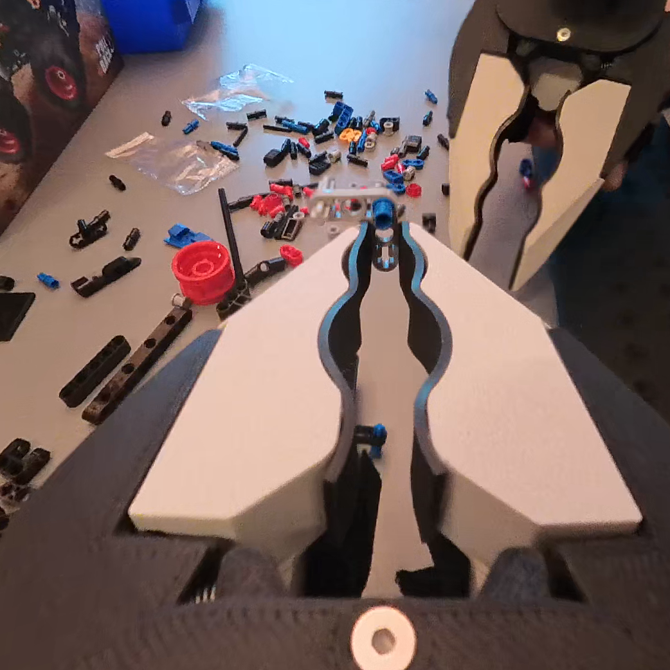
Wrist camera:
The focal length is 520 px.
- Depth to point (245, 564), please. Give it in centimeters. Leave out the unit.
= 6.3
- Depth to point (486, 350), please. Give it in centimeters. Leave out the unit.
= 8.8
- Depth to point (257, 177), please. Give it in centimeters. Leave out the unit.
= 36.4
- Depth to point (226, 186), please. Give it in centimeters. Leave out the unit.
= 36.2
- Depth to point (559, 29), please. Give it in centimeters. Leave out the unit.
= 20.5
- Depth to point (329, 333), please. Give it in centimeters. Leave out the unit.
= 9.6
